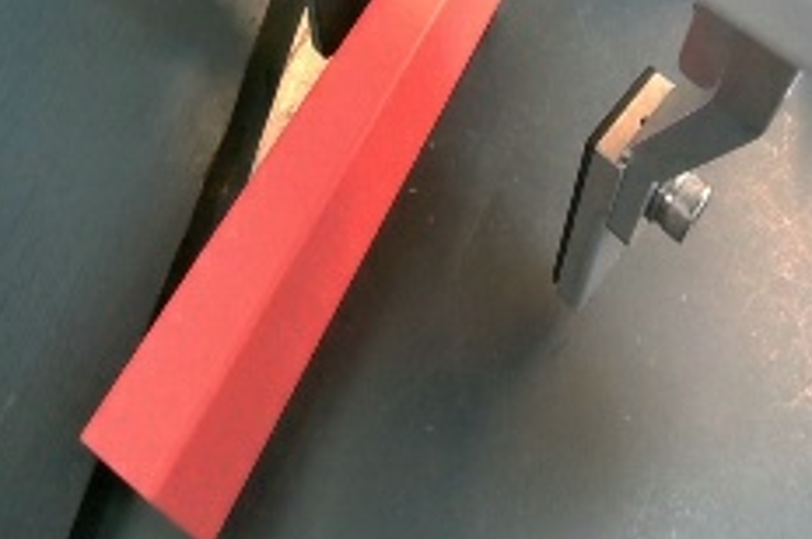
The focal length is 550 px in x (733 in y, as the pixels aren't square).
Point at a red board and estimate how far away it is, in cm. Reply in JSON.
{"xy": [187, 421], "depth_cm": 10.0}
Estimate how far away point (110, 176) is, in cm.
12.8
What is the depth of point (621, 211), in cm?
11.6
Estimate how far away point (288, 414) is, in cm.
13.2
